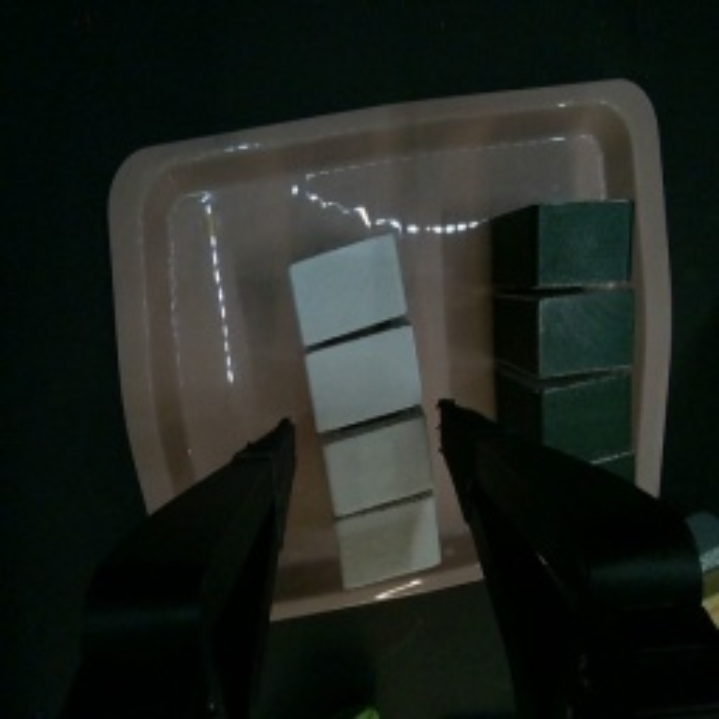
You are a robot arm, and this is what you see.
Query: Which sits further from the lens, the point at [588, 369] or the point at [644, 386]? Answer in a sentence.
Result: That's the point at [644, 386].
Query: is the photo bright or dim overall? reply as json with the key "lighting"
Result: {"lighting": "dim"}
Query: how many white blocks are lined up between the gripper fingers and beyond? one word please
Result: four
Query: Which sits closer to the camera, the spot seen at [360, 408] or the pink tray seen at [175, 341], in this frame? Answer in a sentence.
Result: The spot seen at [360, 408] is closer.
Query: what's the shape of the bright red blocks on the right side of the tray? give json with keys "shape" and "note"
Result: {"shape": "blocky, like cubes", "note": "the blocks on the right are dark green, not bright red"}
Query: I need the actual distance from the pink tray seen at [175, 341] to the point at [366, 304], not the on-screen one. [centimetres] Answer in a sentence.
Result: That's roughly 8.2 centimeters.
